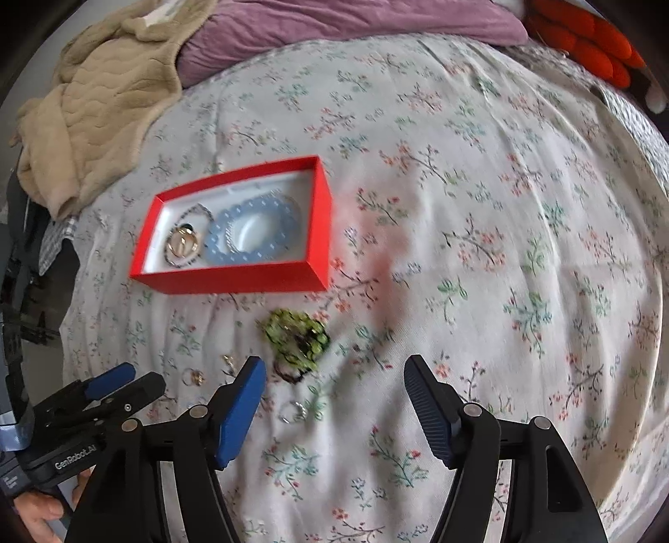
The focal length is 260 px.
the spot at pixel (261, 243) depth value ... 18.9 centimetres.
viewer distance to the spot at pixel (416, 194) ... 20.3 centimetres.
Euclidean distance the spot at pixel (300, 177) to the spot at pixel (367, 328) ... 12.8 centimetres.
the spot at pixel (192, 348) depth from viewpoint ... 20.7 centimetres.
